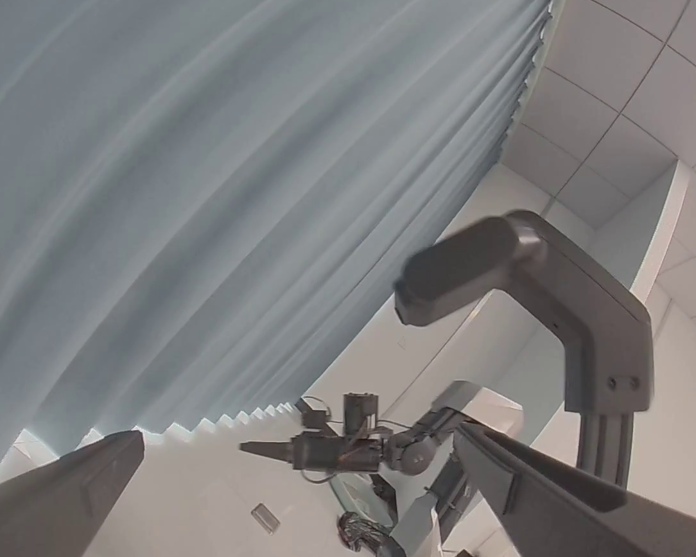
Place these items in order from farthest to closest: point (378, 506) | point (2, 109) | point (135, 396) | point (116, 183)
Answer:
point (378, 506), point (135, 396), point (116, 183), point (2, 109)

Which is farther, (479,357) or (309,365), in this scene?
(479,357)

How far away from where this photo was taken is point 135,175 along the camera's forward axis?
0.40 m

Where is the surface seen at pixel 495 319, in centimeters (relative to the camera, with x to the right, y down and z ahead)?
(123.3, 33.6, 268.7)

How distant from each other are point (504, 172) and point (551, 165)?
17.81 inches

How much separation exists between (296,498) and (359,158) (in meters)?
1.52

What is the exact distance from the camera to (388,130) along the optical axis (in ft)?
2.78

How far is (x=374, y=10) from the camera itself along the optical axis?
49.6cm

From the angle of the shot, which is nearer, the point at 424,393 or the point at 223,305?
the point at 223,305

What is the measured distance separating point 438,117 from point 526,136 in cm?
195.5

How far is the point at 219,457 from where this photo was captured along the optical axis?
4.025ft

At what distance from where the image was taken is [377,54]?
0.64 meters

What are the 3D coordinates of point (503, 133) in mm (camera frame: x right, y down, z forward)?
(1234, -1105, 2389)

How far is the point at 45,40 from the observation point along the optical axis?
0.694ft

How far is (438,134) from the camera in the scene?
1.17 meters

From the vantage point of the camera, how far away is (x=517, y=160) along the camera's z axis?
2775mm

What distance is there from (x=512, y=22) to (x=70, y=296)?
5.298ft

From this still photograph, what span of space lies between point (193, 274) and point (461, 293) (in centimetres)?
54.5

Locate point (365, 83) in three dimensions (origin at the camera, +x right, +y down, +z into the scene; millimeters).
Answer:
(47, -417, 655)

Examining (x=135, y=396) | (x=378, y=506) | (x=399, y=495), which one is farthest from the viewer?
(x=399, y=495)

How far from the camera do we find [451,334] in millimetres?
2712

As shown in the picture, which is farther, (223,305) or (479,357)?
(479,357)

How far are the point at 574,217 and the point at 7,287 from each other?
357.2 cm
